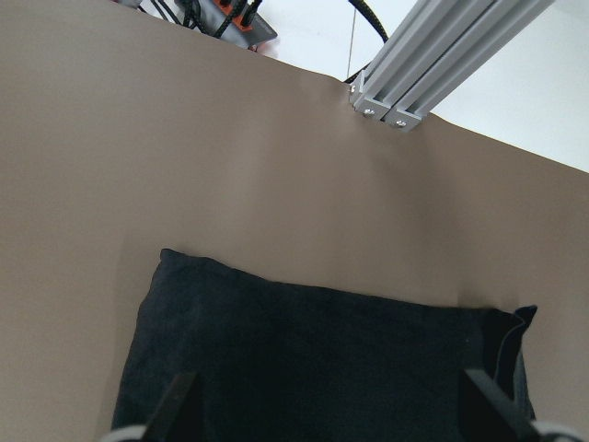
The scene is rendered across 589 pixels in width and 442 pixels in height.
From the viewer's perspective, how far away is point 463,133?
432 mm

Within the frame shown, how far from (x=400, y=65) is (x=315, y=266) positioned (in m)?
0.174

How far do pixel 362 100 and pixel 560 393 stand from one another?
1.004 feet

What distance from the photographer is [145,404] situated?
25.8 cm

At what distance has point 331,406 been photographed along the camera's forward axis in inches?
11.60

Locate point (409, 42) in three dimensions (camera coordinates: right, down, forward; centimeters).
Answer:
(8.5, -13.4, 31.9)

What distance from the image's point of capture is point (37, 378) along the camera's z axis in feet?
0.800

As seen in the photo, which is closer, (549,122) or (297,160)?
(297,160)

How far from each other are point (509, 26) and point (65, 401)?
1.222 feet

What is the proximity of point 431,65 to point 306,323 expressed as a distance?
223 mm

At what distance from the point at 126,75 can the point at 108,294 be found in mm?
175

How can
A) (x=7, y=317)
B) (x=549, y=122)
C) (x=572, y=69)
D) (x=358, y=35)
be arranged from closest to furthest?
(x=7, y=317), (x=358, y=35), (x=549, y=122), (x=572, y=69)

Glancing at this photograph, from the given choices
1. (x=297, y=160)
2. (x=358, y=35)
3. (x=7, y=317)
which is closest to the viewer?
(x=7, y=317)

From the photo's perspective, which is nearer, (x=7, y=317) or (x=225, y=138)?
(x=7, y=317)

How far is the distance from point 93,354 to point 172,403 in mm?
166

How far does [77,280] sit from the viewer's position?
0.273 m

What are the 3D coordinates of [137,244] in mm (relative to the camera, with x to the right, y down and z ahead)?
(-108, 15, 295)

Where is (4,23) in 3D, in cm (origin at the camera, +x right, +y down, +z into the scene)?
(-21.9, -15.1, 32.0)

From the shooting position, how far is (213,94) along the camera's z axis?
0.358 m

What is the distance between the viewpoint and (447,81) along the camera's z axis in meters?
0.354

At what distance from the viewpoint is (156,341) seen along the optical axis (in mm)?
273

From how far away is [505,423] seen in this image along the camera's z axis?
11.3 cm

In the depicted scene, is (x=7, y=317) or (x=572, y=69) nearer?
(x=7, y=317)
